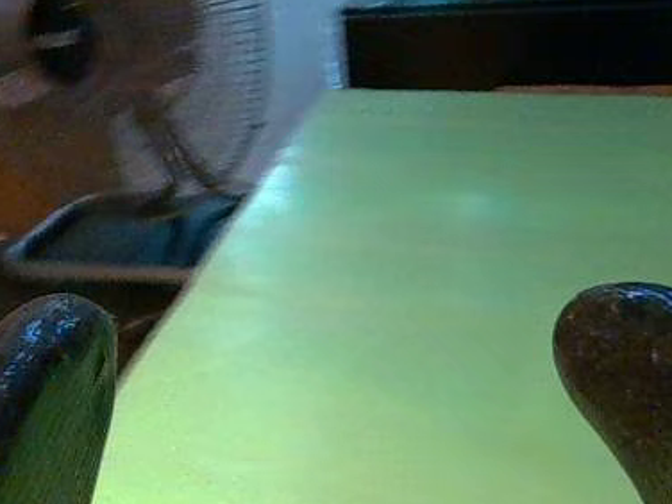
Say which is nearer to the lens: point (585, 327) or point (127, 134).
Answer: Point (585, 327).
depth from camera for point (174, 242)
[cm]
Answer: 91.5 cm.
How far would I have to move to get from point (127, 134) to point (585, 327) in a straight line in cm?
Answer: 83.5 cm.
